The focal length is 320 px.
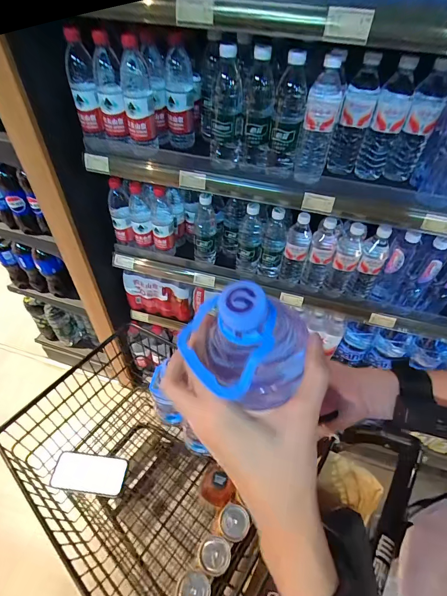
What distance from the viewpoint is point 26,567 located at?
126.6cm

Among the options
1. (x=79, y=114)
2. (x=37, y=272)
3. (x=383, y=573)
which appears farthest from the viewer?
(x=37, y=272)

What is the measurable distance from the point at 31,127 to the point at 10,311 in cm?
144.8

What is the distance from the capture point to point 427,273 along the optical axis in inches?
31.38

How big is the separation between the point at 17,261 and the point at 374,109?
1216mm

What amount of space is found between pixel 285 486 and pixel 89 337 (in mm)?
1535

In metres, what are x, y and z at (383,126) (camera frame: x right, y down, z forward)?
(0.326, -0.349, 0.658)

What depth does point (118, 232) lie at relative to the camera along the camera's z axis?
0.978m

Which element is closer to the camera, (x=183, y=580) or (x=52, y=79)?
(x=183, y=580)

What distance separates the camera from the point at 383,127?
66.2cm

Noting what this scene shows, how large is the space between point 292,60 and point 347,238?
403mm

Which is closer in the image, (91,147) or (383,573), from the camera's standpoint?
(383,573)

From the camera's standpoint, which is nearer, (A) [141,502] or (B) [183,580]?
(B) [183,580]

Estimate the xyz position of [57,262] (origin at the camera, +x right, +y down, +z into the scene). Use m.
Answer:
(-0.601, -0.128, 1.170)

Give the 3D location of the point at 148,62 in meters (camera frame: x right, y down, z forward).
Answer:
(-0.157, -0.494, 0.678)

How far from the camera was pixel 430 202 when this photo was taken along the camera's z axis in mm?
661

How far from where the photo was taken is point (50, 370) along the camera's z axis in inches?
65.17

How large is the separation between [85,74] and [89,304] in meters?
0.713

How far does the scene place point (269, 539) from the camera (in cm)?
22.3

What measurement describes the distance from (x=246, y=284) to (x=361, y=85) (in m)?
0.659

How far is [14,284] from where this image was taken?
51.29 inches

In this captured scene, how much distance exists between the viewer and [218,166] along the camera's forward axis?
733 mm

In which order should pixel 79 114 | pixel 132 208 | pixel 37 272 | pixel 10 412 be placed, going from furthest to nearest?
pixel 10 412 → pixel 37 272 → pixel 132 208 → pixel 79 114
